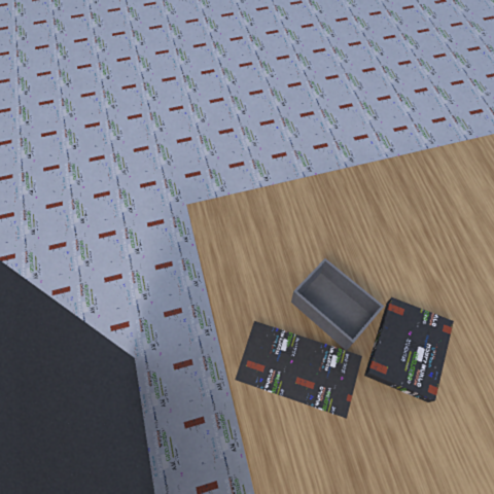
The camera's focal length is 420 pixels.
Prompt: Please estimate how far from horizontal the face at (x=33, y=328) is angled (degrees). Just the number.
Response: 90

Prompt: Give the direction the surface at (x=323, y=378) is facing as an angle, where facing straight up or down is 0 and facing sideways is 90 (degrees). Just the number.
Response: 9

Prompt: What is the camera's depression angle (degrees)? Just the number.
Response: 64

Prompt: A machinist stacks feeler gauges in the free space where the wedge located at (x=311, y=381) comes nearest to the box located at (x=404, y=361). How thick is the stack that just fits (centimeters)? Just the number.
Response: 0.9

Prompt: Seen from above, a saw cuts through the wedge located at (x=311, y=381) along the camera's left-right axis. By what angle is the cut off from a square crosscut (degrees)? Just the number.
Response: 68

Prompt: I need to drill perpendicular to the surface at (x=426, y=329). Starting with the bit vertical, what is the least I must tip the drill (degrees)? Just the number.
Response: 0

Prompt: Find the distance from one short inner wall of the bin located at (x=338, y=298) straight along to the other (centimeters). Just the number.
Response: 8.6

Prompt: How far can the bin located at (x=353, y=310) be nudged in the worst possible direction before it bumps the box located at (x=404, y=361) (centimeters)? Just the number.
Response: 0.8

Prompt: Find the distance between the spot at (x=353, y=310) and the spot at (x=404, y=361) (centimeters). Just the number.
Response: 8.7

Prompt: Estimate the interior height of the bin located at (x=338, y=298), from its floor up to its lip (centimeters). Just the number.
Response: 4.0

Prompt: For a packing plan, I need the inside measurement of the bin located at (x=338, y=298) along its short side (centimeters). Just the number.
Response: 5.5

